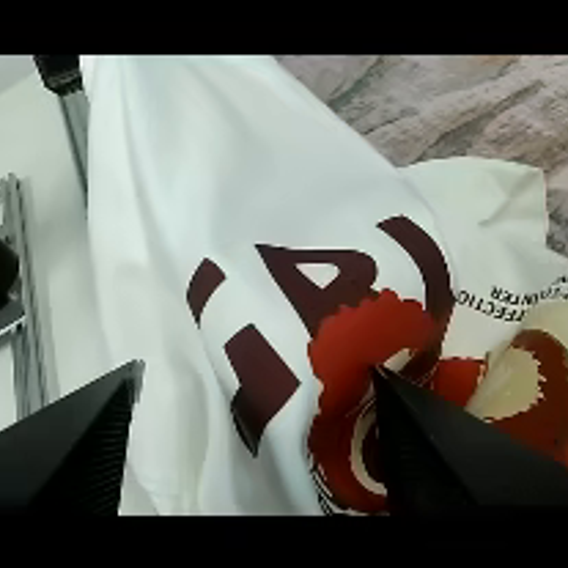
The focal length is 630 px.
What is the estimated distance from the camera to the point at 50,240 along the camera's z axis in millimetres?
670

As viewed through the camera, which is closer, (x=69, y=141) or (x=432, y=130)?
(x=432, y=130)

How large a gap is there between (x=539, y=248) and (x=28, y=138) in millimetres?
692

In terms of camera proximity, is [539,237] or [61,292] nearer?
[539,237]

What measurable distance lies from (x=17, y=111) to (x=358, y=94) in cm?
55.7

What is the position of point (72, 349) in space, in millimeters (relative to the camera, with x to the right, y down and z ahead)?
(-187, 58, 545)

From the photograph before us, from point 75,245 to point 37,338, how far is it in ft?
0.388

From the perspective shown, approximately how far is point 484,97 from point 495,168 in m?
0.123

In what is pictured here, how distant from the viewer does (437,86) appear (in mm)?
588

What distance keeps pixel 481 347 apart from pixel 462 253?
0.070 m

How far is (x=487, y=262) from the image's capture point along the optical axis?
0.412 m

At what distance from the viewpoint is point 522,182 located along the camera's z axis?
46.1 centimetres

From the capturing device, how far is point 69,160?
76.1 centimetres

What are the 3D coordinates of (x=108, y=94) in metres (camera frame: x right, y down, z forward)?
(-0.070, -0.075, 0.251)

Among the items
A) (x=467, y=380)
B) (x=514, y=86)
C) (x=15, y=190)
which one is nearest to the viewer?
(x=467, y=380)

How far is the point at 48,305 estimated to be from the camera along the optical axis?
23.60 inches

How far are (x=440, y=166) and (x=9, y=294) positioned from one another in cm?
42.7

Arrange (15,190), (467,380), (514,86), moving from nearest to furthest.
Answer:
1. (467,380)
2. (514,86)
3. (15,190)

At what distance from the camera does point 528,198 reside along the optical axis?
45.8 centimetres

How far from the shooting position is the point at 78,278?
609mm

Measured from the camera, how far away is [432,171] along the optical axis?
1.521ft

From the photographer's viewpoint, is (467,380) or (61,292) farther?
(61,292)

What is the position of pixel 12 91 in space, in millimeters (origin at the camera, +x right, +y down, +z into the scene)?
(-425, -300, 980)
